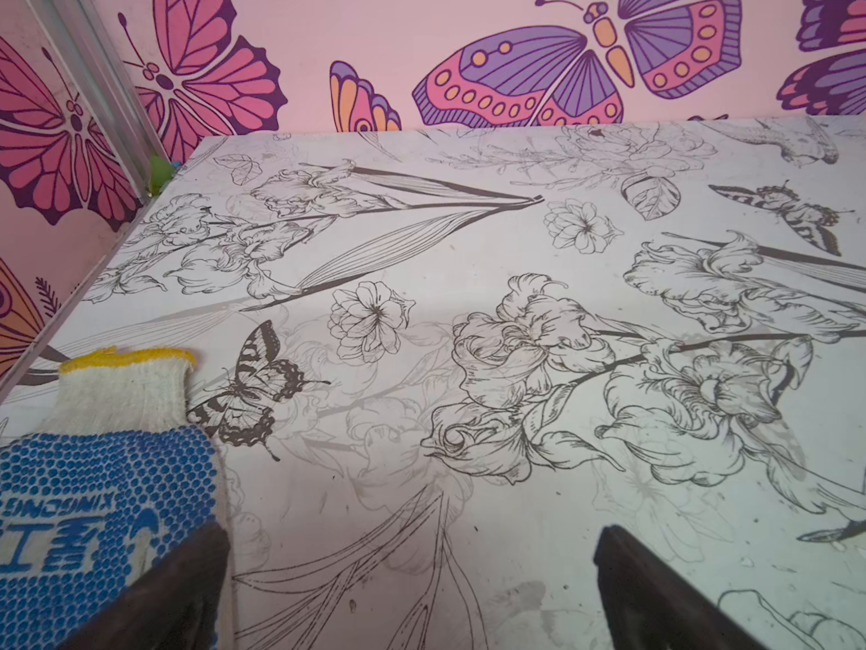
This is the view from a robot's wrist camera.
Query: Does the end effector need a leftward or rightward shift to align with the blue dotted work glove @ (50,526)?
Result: left
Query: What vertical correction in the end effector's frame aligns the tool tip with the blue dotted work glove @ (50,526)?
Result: Go 5.4 centimeters down.
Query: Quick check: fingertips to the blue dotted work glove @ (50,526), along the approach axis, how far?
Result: Around 4.6 centimeters to go.
